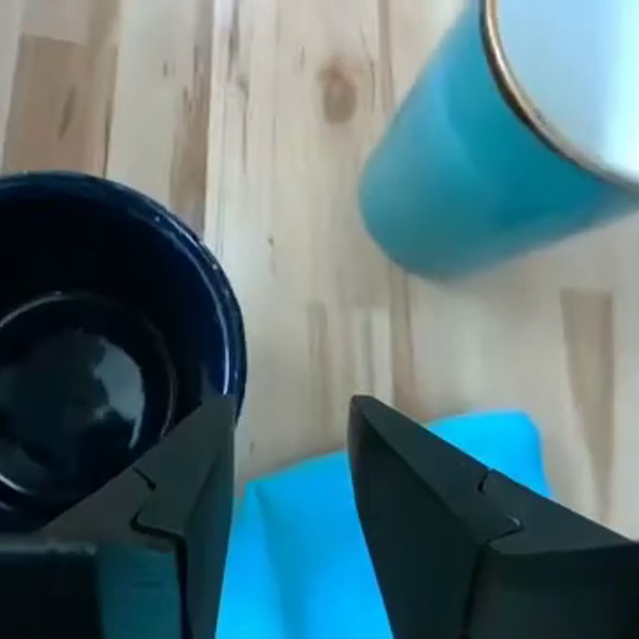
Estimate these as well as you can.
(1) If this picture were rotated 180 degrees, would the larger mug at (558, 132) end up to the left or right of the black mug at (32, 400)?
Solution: Left.
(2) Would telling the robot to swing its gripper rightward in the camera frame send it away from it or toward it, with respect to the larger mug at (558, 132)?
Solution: Toward it.
